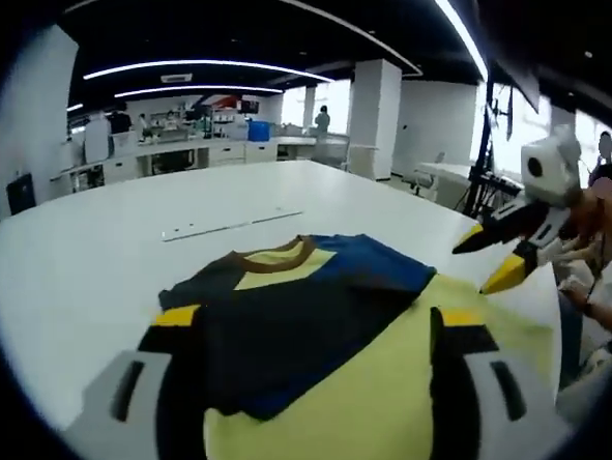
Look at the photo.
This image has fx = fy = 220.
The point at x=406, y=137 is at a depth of 431 cm.
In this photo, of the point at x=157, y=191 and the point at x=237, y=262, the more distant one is the point at x=157, y=191.
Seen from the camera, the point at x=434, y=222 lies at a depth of 49 cm.
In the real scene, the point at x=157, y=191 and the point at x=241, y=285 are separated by 54 cm, point to point.
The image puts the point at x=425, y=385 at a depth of 14 cm.
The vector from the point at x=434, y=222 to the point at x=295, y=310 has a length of 44 cm.
